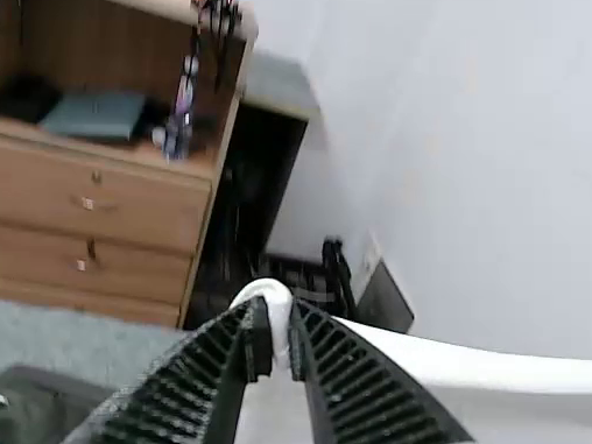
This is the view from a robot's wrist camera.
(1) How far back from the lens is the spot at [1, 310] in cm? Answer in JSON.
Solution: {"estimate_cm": 68}
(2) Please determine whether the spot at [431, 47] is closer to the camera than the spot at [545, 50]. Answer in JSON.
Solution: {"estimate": false}
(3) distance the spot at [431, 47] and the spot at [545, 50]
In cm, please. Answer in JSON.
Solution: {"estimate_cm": 47}
